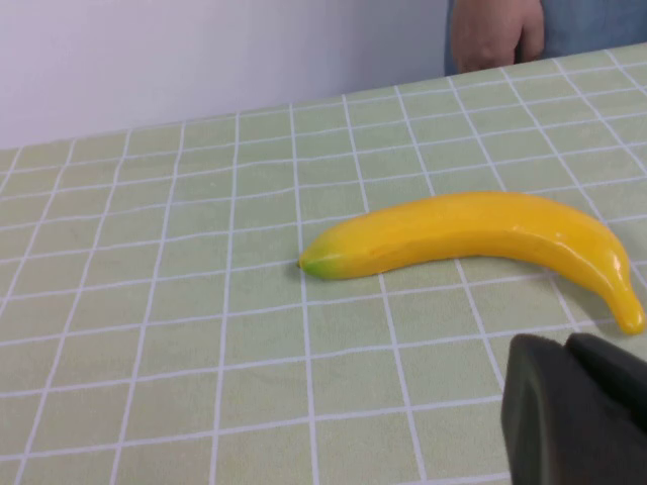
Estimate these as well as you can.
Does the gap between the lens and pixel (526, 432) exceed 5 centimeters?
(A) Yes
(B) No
(A) Yes
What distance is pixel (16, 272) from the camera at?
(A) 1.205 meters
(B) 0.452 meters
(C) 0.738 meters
(B) 0.452 meters
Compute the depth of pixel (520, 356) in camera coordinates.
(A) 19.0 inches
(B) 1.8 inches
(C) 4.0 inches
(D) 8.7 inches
(C) 4.0 inches
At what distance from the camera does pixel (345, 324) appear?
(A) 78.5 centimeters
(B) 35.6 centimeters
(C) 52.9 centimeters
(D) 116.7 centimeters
(B) 35.6 centimeters
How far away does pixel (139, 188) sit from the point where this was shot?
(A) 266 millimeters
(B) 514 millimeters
(B) 514 millimeters
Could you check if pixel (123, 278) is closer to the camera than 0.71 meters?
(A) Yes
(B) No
(A) Yes
